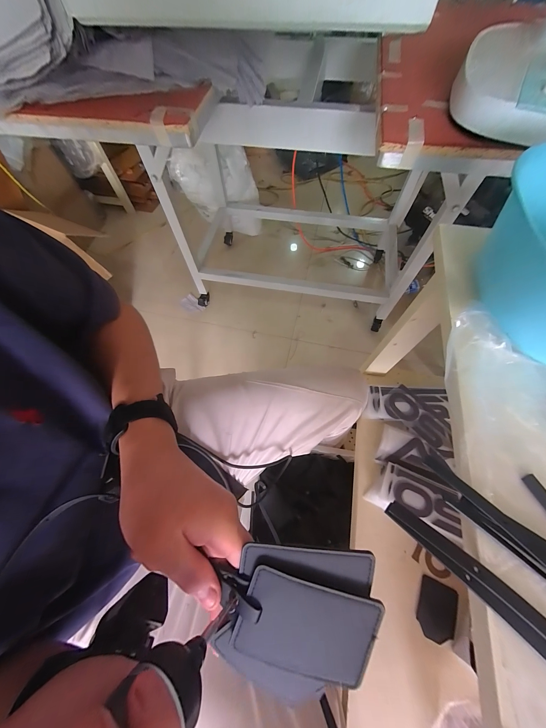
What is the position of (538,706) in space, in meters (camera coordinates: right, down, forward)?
(0.153, 0.198, 0.138)

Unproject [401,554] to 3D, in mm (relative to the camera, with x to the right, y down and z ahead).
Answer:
(245, 362, 454)

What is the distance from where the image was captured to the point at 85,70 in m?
0.361

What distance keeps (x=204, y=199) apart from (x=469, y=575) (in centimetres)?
146.9

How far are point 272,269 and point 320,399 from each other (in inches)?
43.20

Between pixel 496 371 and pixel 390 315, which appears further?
pixel 390 315

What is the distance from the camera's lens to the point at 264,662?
16.7cm

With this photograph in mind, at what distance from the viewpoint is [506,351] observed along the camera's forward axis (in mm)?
216

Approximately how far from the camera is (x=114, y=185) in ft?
4.439

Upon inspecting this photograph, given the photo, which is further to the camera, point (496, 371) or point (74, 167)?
point (74, 167)

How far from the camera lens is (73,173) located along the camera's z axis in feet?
3.992

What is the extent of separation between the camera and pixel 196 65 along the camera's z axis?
37.8 centimetres

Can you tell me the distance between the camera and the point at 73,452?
0.766 feet

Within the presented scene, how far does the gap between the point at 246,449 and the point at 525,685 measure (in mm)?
336

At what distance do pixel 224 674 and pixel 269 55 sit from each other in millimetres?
1014

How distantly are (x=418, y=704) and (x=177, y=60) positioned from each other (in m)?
1.080

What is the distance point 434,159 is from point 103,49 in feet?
1.664

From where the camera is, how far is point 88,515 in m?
0.266

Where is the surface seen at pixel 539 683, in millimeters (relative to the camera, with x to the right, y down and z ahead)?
(158, 189, 141)

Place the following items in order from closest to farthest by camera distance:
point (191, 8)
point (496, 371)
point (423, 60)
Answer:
point (496, 371)
point (191, 8)
point (423, 60)

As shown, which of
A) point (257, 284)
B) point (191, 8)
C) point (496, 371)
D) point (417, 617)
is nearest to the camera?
point (496, 371)

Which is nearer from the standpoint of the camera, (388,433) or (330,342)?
(388,433)

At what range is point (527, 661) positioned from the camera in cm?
14.5
